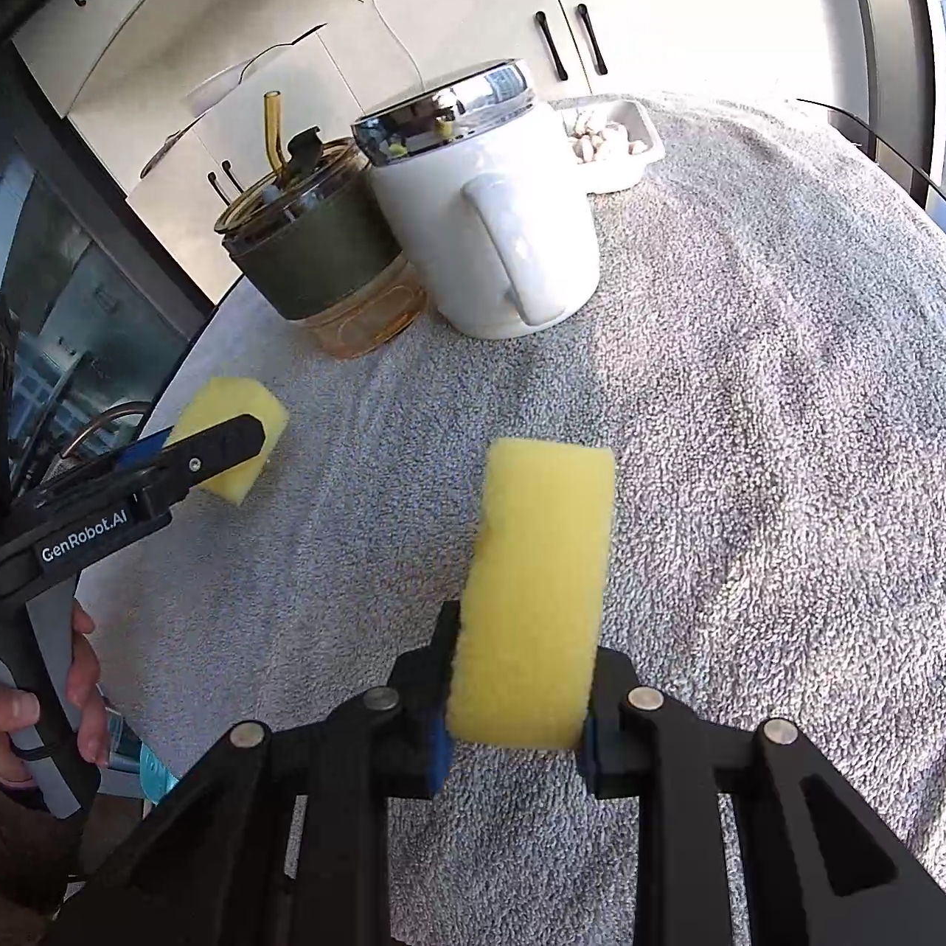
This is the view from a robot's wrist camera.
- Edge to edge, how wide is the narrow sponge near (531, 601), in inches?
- 1.0 in
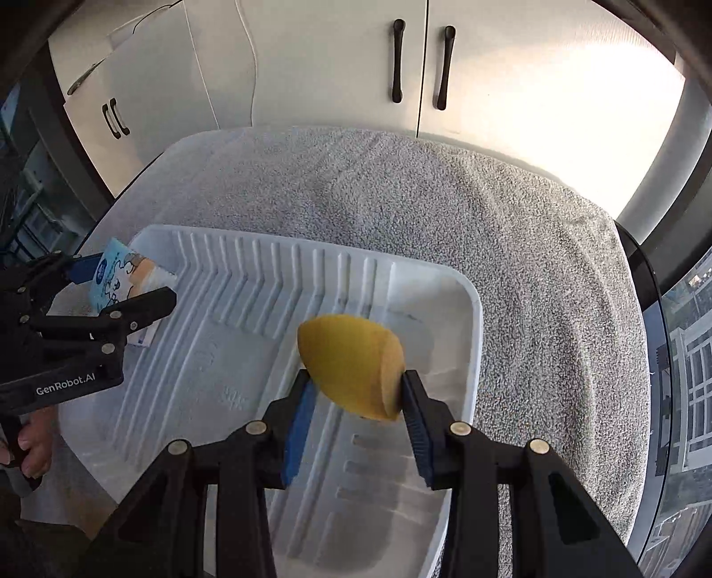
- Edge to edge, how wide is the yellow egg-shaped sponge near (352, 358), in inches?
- 1.6 in
